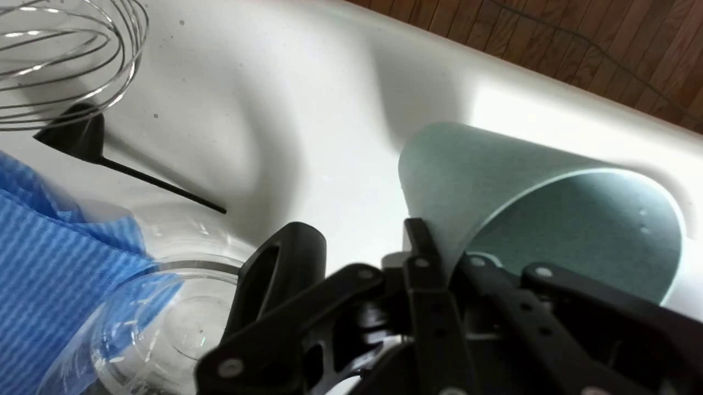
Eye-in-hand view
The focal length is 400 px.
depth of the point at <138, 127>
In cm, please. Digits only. 26.0
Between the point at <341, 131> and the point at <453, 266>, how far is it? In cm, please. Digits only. 16.3
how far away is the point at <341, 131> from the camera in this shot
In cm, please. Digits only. 27.1
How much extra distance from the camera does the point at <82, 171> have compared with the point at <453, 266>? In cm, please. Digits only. 14.0
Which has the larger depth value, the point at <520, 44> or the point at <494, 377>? point at <520, 44>
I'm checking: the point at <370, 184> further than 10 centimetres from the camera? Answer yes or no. Yes.
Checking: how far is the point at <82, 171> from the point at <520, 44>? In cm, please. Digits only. 120.7
